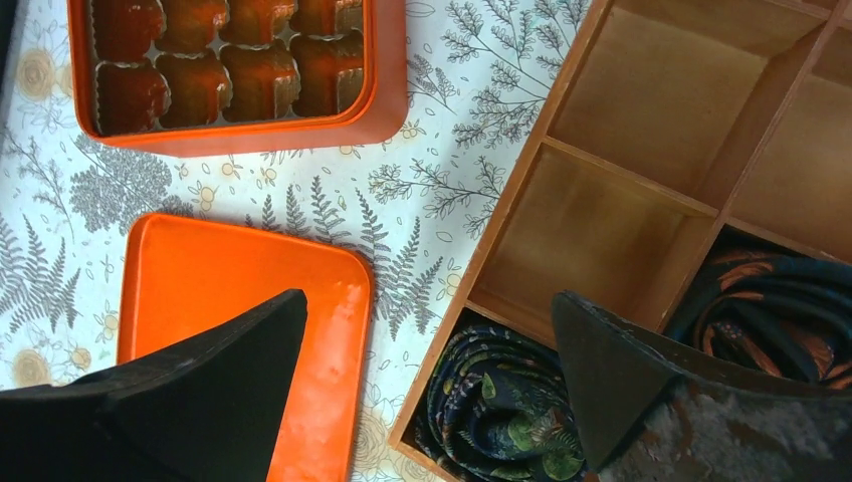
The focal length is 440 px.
<question>my fingertips and the orange box near (x=368, y=123): how far apart? Answer in a sentence.</question>
<answer>It measures 11.6cm.</answer>
<question>Along the gripper's axis, how far is the orange lid near (x=205, y=268) ahead of the jaws? Tell me briefly.</question>
<answer>9.8cm forward.</answer>
<question>State the lateral offset of the orange lid near (x=205, y=268) with respect to the gripper tips. Tell me briefly.</question>
<answer>Probably 15.5cm left.</answer>
